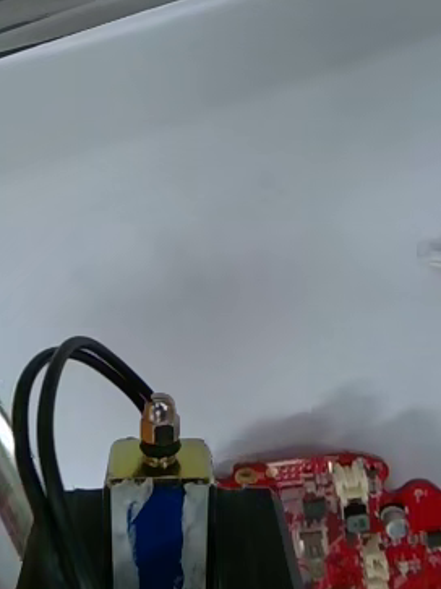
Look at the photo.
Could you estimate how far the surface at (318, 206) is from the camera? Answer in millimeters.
153
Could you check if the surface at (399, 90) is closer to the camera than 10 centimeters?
no
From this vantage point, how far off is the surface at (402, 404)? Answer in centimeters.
18.5
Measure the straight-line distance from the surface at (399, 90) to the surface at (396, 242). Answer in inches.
1.5
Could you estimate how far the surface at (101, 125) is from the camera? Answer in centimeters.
13.2
